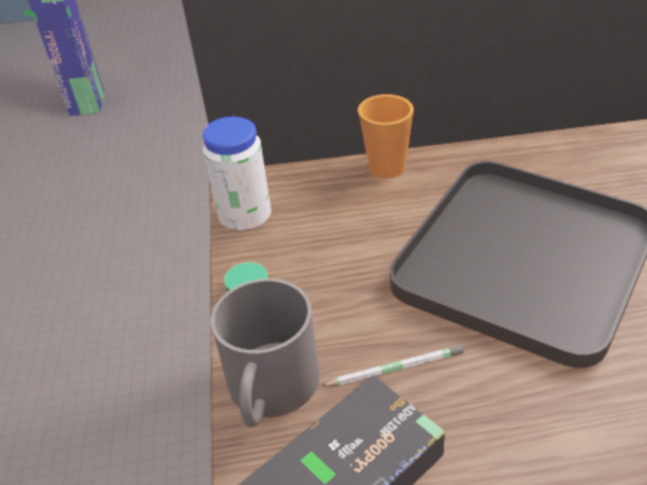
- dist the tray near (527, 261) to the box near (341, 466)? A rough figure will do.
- Approximately 34 centimeters
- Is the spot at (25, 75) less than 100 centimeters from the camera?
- No
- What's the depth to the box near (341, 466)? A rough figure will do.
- Approximately 61 centimeters
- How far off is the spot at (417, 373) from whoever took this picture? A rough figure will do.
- Approximately 72 centimeters
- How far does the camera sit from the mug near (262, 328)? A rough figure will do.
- Approximately 74 centimeters
